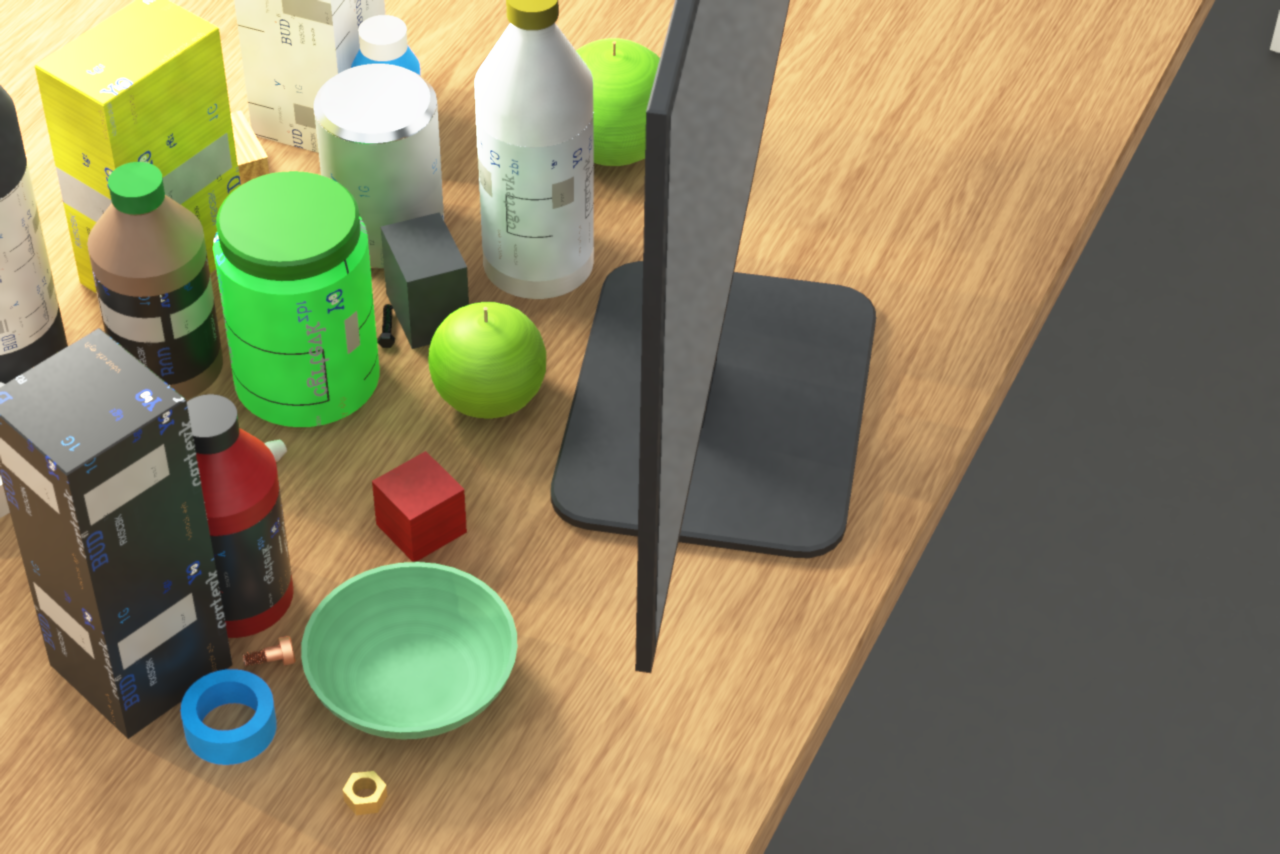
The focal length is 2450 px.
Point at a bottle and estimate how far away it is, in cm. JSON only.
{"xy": [535, 156], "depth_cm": 143.5}
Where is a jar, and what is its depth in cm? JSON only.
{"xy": [297, 298], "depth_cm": 135.8}
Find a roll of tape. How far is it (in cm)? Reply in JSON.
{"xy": [239, 738], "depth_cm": 126.3}
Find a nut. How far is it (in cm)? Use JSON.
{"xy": [365, 783], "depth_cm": 126.2}
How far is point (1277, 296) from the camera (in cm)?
286.6
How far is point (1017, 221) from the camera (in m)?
1.57
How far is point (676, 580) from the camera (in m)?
1.36
